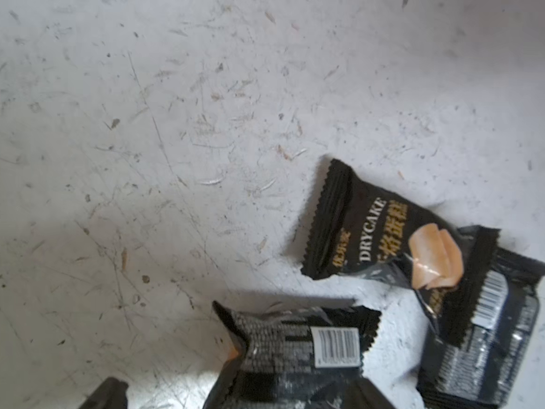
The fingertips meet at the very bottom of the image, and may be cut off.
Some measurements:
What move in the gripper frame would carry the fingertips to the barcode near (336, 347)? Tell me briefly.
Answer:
You'd move 1.7 inches right, 0.8 inches down and 1.4 inches forward.
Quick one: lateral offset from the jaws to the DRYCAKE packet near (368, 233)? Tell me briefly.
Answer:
Probably 2.2 inches right.
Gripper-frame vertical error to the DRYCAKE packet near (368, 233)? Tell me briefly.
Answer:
Go 0.8 inches up.
